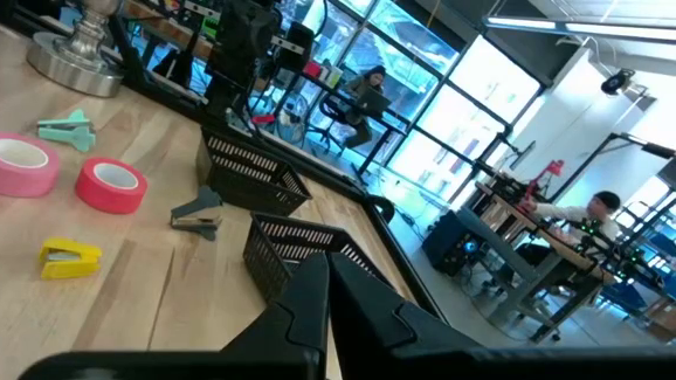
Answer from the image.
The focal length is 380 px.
[request] Suppose a grasp at the current spot misses the red roll located at [110, 185]. Seen from the camera, which side of the empty grasp is the red roll located at [110, 185] on, right or left?
[reply] left
[request] Facing the lens head-on, would the teal staple remover be off to your left or right?
[reply] right
